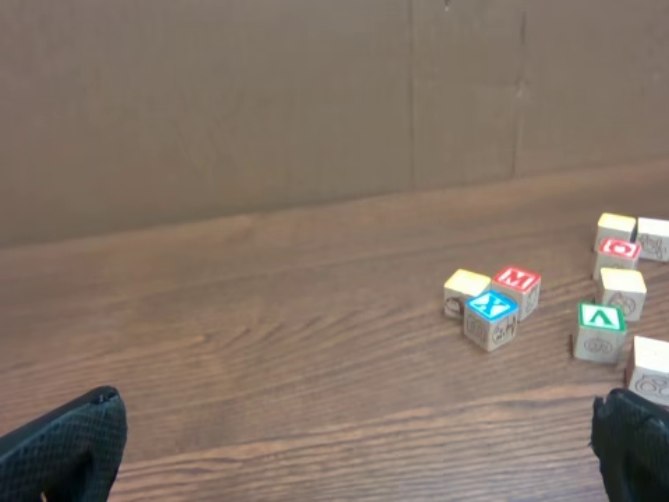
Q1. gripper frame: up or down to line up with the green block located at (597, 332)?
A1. down

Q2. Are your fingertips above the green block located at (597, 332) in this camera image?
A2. No.

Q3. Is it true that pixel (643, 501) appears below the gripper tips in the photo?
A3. Yes.

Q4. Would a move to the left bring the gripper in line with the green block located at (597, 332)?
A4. No.

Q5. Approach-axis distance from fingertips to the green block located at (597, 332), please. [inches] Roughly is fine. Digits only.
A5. 7

